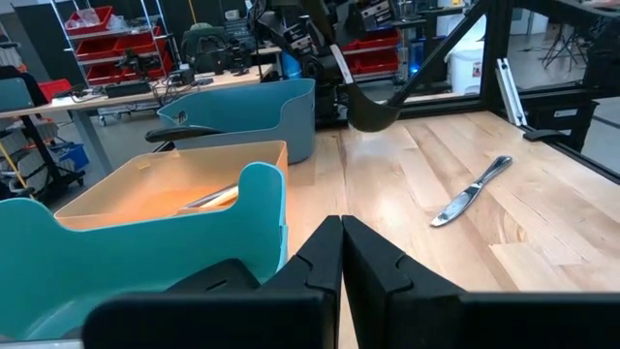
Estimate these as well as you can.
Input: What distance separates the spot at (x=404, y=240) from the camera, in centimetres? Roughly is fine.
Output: Roughly 34 cm.
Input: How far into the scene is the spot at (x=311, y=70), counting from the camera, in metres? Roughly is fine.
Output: The camera is 0.65 m from the spot at (x=311, y=70).
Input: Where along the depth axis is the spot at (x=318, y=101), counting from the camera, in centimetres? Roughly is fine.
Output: 70 cm, roughly.
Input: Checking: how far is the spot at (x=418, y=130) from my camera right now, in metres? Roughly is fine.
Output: I'd say 0.63 m.
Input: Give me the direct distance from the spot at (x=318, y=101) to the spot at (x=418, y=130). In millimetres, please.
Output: roughly 223 mm
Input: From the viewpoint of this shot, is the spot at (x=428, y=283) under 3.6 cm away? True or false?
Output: False
